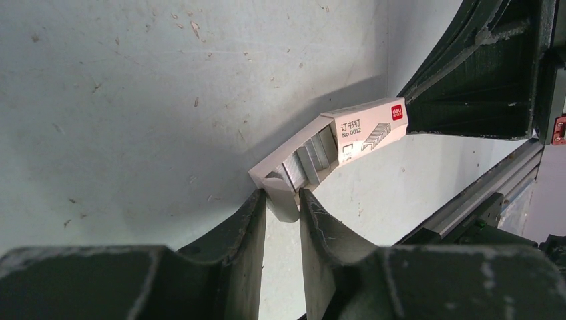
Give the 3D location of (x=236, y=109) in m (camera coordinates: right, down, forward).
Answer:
(-0.022, -0.024, 0.133)

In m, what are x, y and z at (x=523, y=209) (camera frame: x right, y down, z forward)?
(0.450, 0.091, 0.535)

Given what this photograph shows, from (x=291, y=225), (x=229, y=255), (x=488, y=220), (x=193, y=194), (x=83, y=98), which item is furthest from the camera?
(x=488, y=220)

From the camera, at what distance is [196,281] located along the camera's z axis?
4.5 centimetres

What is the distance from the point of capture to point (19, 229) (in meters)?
0.095

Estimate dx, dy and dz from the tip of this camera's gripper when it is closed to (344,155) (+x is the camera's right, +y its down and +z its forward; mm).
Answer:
(35, -21, 10)

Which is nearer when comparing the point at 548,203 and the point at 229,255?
the point at 229,255

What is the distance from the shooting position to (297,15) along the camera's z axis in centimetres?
14.1

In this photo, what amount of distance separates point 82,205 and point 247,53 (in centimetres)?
9.0

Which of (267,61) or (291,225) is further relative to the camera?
(291,225)

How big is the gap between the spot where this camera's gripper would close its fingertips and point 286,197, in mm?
9

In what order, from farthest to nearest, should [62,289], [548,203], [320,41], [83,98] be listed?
[548,203] → [320,41] → [83,98] → [62,289]

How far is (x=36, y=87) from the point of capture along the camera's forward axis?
0.292 feet

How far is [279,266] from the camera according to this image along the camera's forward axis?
17.5cm

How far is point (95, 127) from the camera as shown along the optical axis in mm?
101

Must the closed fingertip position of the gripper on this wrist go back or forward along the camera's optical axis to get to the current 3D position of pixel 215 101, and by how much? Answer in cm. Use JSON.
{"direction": "back", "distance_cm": 2.3}

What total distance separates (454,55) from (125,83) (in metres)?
0.150

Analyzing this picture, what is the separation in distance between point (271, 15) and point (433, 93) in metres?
0.101

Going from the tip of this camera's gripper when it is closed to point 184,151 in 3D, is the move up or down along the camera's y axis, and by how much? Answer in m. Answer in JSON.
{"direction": "up", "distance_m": 0.022}

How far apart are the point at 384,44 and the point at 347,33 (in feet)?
0.119

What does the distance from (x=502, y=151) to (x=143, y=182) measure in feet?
1.477

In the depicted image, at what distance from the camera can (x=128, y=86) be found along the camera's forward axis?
0.342 ft

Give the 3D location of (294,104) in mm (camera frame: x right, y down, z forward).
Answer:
(5, -30, 153)

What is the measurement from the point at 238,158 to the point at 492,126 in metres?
0.141

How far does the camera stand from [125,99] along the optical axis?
0.344ft

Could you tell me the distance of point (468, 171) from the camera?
33.0 centimetres

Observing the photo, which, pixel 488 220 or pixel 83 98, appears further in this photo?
pixel 488 220
